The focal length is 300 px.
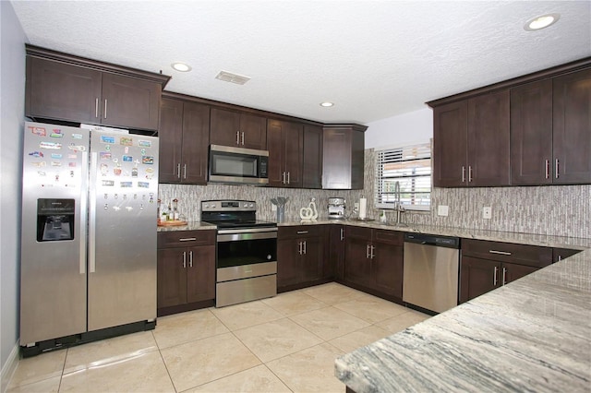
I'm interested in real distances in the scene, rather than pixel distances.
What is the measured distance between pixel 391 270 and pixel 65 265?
10.7 feet

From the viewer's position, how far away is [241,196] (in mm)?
4211

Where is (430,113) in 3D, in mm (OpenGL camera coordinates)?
(1745, 1078, -3836)

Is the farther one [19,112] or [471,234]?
[471,234]

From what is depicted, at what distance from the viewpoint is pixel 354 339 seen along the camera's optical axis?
106 inches

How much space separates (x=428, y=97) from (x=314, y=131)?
169 centimetres

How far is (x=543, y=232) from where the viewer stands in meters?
2.90

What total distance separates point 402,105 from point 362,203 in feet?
4.96

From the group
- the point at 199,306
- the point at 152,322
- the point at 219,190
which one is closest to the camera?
the point at 152,322

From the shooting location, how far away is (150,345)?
99.2 inches

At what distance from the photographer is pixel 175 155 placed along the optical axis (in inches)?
135

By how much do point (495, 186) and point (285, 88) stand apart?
7.92ft

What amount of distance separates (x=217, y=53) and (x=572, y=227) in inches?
139

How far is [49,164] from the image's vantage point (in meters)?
2.34

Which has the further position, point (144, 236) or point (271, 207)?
point (271, 207)

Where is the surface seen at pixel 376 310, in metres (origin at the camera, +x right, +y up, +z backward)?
(0.91, -1.29, -3.36)

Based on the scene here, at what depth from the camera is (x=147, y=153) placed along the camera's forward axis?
276 centimetres

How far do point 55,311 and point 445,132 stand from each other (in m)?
4.14

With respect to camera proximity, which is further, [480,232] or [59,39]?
[480,232]

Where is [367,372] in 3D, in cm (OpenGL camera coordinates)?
(14, -35, -59)

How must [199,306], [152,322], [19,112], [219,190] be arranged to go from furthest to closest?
[219,190] → [199,306] → [152,322] → [19,112]

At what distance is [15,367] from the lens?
2.13m

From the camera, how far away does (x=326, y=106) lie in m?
3.81
